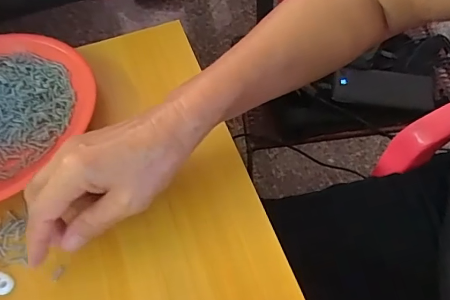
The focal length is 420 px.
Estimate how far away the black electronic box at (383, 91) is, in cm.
65.2
